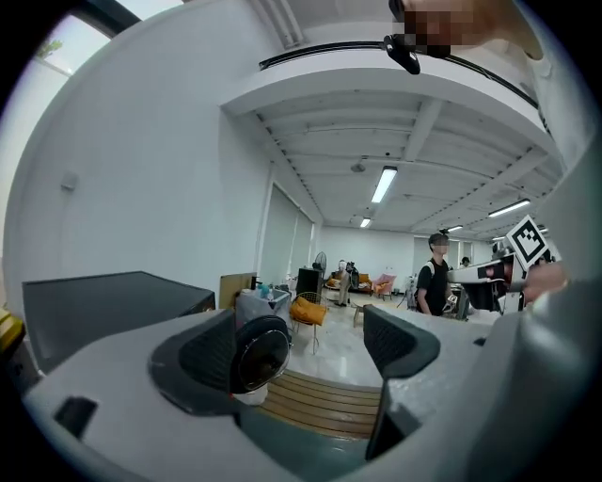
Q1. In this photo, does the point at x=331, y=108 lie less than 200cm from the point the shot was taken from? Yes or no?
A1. Yes.

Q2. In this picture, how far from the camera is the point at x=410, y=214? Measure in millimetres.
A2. 3907

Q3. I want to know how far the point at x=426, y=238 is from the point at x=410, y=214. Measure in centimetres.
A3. 258.1

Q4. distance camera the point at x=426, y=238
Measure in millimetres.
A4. 5234

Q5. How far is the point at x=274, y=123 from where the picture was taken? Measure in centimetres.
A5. 154.7

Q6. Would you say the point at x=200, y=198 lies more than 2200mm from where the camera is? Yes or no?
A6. No.

